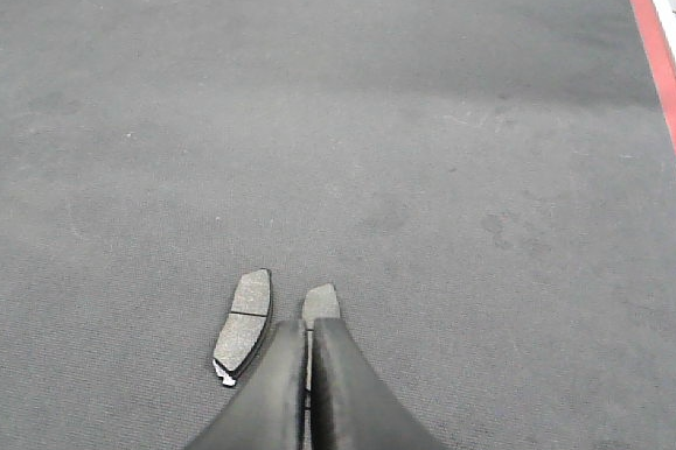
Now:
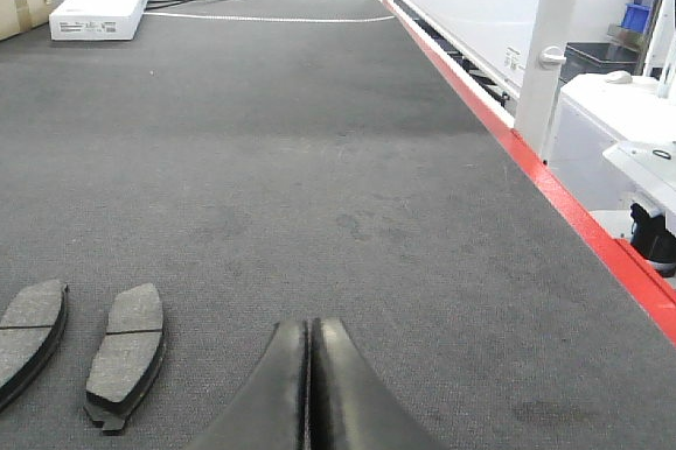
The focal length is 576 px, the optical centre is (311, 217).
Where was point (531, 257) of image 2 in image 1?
[655, 289]
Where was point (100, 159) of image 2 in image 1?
[285, 120]
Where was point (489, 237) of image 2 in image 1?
[622, 259]
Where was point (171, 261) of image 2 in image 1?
[343, 254]
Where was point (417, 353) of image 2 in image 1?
[529, 379]
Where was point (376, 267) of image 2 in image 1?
[510, 283]
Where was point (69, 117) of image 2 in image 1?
[255, 58]
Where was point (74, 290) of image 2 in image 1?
[275, 275]
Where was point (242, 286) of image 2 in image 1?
[397, 288]
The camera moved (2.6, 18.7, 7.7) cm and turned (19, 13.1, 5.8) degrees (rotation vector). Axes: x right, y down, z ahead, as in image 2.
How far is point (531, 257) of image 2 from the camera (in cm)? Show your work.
Match in image 1: (655, 289)
Lens distortion: small
Without the rotation = (655, 289) rotated by (-19, -13.1, -5.8) degrees = (531, 450)
Shift in y = 450 - 257 = 193 px
Pixels from centre = 450 - 217 = 233 px
Depth = (focal length * move down - pixels from centre * move ahead) / shift = (576 * 18.7 - 233 * 7.7) / 193 = (10771.2 - 1794.1) / 193 = 8977.1 / 193 = 46.5 cm
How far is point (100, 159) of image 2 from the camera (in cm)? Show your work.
Match in image 1: (285, 120)
Lens distortion: small
Without the rotation = (285, 120) rotated by (-19, -13.1, -5.8) degrees = (148, 324)
Shift in y = 324 - 159 = 165 px
Pixels from centre = 324 - 217 = 107 px
Depth = (focal length * move down - pixels from centre * move ahead) / shift = (576 * 18.7 - 107 * 7.7) / 165 = (10771.2 - 823.9) / 165 = 9947.3 / 165 = 60.3 cm
